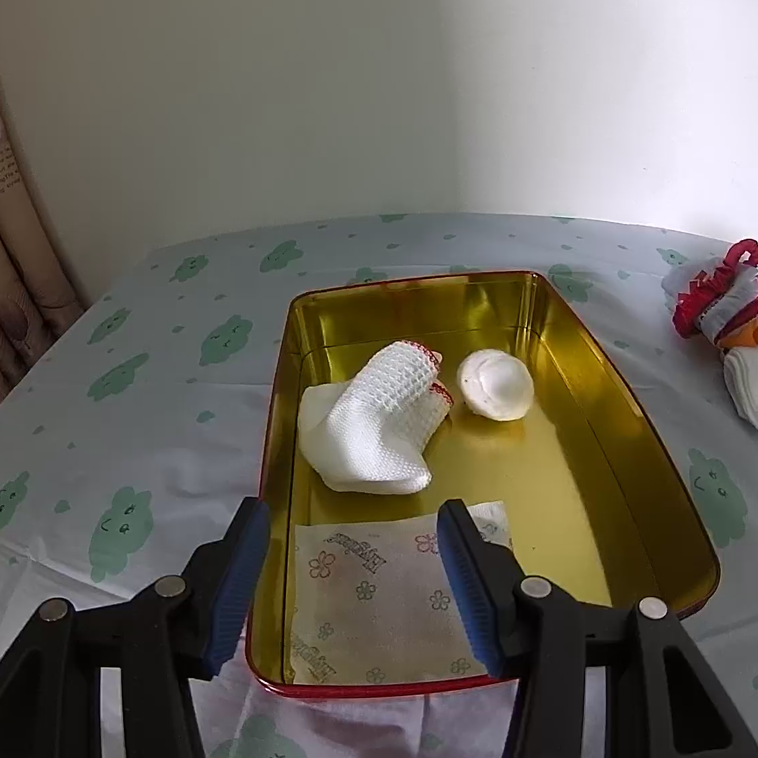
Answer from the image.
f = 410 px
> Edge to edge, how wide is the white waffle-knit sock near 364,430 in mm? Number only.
80
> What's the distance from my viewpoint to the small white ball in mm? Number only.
218
